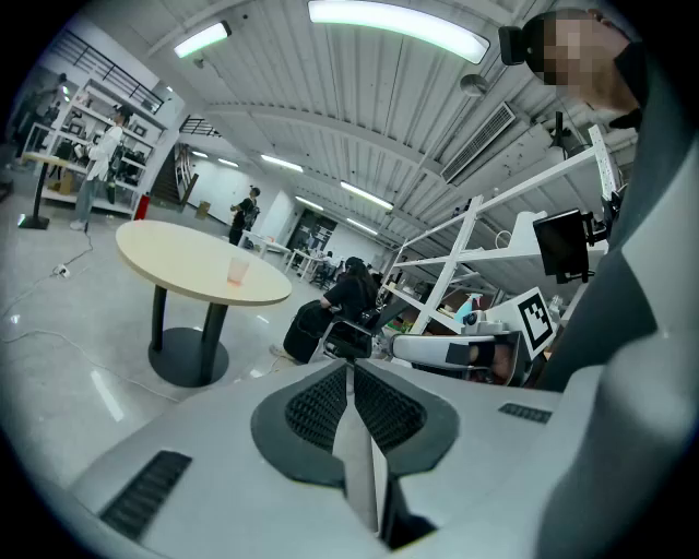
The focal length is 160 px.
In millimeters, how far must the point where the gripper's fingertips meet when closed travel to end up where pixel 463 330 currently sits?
158

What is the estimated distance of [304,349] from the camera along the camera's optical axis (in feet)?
4.442

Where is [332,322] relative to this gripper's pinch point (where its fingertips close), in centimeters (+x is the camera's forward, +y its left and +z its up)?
(118.4, 15.1, -30.9)

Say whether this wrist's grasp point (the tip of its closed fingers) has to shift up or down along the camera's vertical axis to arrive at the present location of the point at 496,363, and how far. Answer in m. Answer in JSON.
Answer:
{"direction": "down", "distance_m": 0.025}

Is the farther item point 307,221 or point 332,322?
point 307,221

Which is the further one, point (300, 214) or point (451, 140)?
point (300, 214)

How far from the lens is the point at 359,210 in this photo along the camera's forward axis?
16.219ft

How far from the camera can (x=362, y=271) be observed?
1.496m

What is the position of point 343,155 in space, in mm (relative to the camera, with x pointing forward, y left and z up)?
(2813, 137, 2397)

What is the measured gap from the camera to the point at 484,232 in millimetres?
1198

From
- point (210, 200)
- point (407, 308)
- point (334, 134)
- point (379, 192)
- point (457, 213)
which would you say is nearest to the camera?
point (407, 308)

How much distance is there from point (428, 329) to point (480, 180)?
185.0 centimetres

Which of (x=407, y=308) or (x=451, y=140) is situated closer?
(x=407, y=308)

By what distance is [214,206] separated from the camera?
15.442 feet

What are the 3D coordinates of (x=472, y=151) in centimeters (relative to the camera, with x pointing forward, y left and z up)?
(119.2, -122.4, 127.4)

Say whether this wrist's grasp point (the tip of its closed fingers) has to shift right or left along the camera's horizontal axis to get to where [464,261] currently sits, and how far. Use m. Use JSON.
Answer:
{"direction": "right", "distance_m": 0.746}

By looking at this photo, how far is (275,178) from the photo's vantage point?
15.716 feet

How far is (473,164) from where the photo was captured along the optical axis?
1.343 metres

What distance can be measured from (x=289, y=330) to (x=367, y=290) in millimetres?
835

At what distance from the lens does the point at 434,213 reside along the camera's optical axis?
3.246 m

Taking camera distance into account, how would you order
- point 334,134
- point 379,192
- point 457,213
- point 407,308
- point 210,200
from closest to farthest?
point 407,308 < point 457,213 < point 334,134 < point 379,192 < point 210,200

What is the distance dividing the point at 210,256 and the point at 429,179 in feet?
9.932

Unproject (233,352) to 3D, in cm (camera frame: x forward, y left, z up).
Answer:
(109.1, 93.3, -59.5)

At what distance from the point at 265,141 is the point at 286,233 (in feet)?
9.331

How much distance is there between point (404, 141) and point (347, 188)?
1634 millimetres

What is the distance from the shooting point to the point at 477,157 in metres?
1.228

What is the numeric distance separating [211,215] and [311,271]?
4380 millimetres
